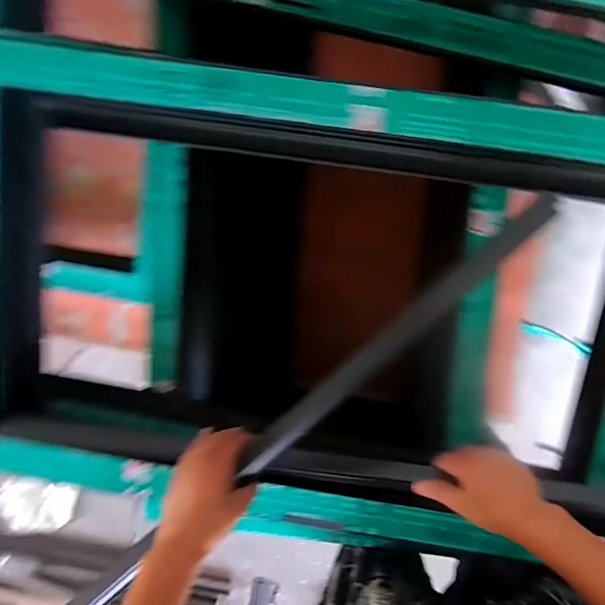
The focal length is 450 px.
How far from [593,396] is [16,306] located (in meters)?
0.72

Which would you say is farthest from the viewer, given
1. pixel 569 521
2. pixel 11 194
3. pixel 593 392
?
pixel 11 194

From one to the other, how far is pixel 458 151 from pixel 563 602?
501mm

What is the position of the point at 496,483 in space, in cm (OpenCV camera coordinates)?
(19.5, 18.1, 40.3)

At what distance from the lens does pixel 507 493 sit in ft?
1.29

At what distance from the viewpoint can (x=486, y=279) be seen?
1.872 feet

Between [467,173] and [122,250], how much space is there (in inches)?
47.15

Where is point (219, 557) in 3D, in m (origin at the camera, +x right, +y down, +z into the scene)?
(-0.242, 0.778, 1.328)

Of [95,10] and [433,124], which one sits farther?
[95,10]

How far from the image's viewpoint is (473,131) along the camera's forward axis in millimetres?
474

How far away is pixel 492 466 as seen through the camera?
0.42 metres

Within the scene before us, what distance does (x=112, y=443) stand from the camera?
55.4cm

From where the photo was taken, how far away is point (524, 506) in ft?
1.24

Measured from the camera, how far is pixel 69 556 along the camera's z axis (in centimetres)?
152.2

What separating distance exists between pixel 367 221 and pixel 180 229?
36.60 inches

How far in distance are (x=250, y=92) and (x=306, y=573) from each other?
1407 mm

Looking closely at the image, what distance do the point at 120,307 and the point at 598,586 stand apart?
1.45 metres

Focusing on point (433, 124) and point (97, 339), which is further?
point (97, 339)

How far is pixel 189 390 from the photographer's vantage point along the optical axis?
729mm

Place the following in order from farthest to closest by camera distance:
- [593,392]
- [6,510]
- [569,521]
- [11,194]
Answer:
[6,510] > [11,194] > [593,392] > [569,521]

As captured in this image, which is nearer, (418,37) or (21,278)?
(418,37)

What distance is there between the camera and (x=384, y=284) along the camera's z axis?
1.57 meters

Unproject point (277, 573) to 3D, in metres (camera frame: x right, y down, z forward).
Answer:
(-0.074, 0.879, 1.373)
